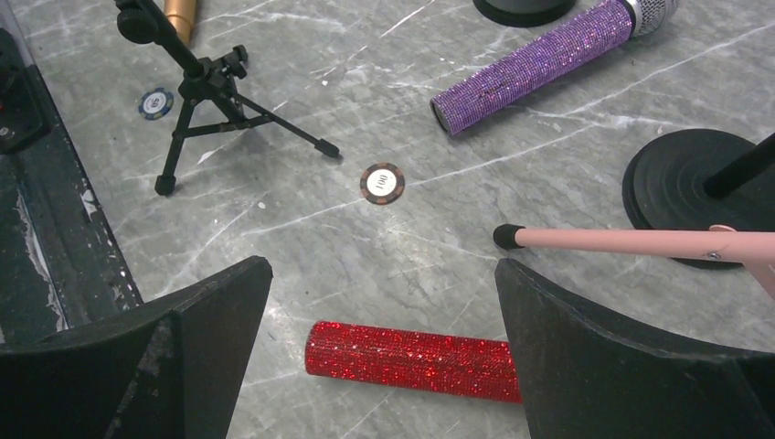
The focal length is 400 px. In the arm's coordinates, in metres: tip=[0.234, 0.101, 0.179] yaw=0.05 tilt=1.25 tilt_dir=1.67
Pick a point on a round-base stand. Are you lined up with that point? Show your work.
Round-base stand: pixel (668, 201)
Where the gripper would land if lowered straight down: (420, 322)
Gap right in the image ≈ 0.192 m
Gap up in the image ≈ 0.084 m
Image right, in the arm's axes = (cos(yaw), sin(yaw)) = (cos(0.05), sin(0.05)) = (0.999, 0.050)
Image up, in the arm's axes = (-sin(yaw), cos(yaw)) = (-0.050, 0.999)
Move = gap right × image right + gap up × image up = 0.192 × (0.999, 0.050) + 0.084 × (-0.050, 0.999) = (0.188, 0.094) m
Goal = tip + move = (0.234, 0.101) + (0.188, 0.094) = (0.422, 0.195) m
Length of the move = √(0.188² + 0.094²) = 0.210 m
Lined up (within 0.02 m)? 0.210 ≥ 0.02, so no
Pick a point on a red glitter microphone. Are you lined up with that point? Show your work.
Red glitter microphone: pixel (461, 366)
Where the gripper would land if lowered straight down: (420, 322)
Gap right in the image ≈ 0.029 m
Gap up in the image ≈ -0.034 m
Image right, in the arm's axes = (cos(yaw), sin(yaw)) = (cos(0.05), sin(0.05)) = (0.999, 0.050)
Image up, in the arm's axes = (-sin(yaw), cos(yaw)) = (-0.050, 0.999)
Move = gap right × image right + gap up × image up = 0.029 × (0.999, 0.050) + (-0.034) × (-0.050, 0.999) = (0.031, -0.033) m
Goal = tip + move = (0.234, 0.101) + (0.031, -0.033) = (0.265, 0.068) m
Length of the move = √(0.031² + (-0.033)²) = 0.045 m
Lined up (within 0.02 m)? 0.045 ≥ 0.02, so no
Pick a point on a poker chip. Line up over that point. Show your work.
Poker chip: pixel (383, 183)
Where the gripper would land if lowered straight down: (420, 322)
Gap right in the image ≈ -0.031 m
Gap up in the image ≈ 0.121 m
Image right, in the arm's axes = (cos(yaw), sin(yaw)) = (cos(0.05), sin(0.05)) = (0.999, 0.050)
Image up, in the arm's axes = (-sin(yaw), cos(yaw)) = (-0.050, 0.999)
Move = gap right × image right + gap up × image up = -0.031 × (0.999, 0.050) + 0.121 × (-0.050, 0.999) = (-0.037, 0.119) m
Goal = tip + move = (0.234, 0.101) + (-0.037, 0.119) = (0.197, 0.220) m
Length of the move = √((-0.037)² + 0.119²) = 0.125 m
Lined up to begin with (within 0.02 m)? 0.125 ≥ 0.02, so no
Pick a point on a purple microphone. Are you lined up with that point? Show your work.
Purple microphone: pixel (547, 61)
Where the gripper would land if lowered straight down: (420, 322)
Gap right in the image ≈ 0.116 m
Gap up in the image ≈ 0.210 m
Image right, in the arm's axes = (cos(yaw), sin(yaw)) = (cos(0.05), sin(0.05)) = (0.999, 0.050)
Image up, in the arm's axes = (-sin(yaw), cos(yaw)) = (-0.050, 0.999)
Move = gap right × image right + gap up × image up = 0.116 × (0.999, 0.050) + 0.210 × (-0.050, 0.999) = (0.105, 0.216) m
Goal = tip + move = (0.234, 0.101) + (0.105, 0.216) = (0.339, 0.317) m
Length of the move = √(0.105² + 0.216²) = 0.240 m
Lined up (within 0.02 m)? 0.240 ≥ 0.02, so no
